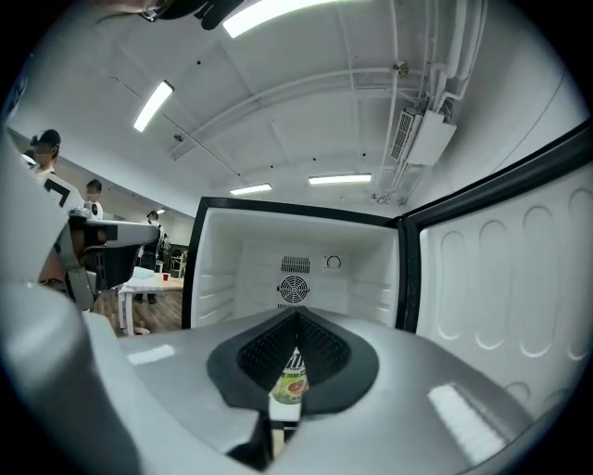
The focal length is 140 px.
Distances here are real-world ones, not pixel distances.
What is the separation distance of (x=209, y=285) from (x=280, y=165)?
137.72 inches

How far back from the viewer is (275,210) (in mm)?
237

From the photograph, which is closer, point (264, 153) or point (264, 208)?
point (264, 208)

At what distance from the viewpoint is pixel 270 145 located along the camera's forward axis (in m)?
2.627

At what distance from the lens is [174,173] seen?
296.7cm

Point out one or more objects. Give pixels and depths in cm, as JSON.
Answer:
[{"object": "round fan grille", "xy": [294, 289], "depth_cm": 41.2}]

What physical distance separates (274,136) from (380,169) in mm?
2168

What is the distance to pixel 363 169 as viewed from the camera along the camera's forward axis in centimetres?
295.1

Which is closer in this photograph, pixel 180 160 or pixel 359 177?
pixel 359 177

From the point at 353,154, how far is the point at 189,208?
473.0cm

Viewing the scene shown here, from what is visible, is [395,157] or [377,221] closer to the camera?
[377,221]

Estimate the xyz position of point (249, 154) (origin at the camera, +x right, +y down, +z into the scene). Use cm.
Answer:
(-109.9, -190.9, 289.5)

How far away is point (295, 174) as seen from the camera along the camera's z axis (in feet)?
11.436

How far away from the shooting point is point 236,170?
341.3 cm

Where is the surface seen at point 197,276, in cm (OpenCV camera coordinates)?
(-17.0, 6.8, 20.7)

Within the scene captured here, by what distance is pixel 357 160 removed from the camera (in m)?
2.744

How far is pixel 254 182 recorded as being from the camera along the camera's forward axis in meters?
3.892

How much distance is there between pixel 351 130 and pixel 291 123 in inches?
42.83
